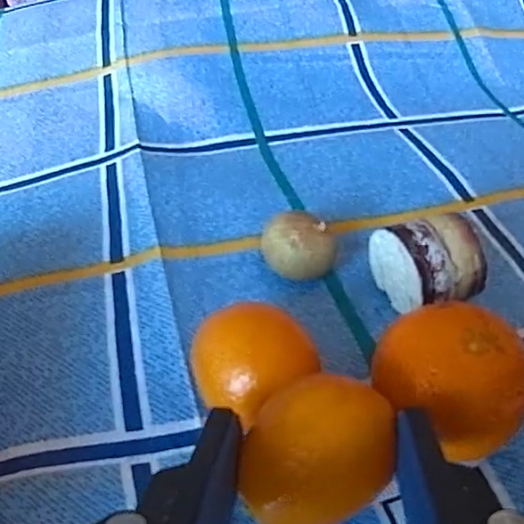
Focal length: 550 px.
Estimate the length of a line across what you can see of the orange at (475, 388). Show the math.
True size ≈ 4.4 cm
Endpoints: (401, 316), (517, 429)
Size in the image = √((517 - 401)² + (429 - 316)²) = 162 px
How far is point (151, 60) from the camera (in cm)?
29.1
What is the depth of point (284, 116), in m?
0.285
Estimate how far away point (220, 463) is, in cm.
10.0
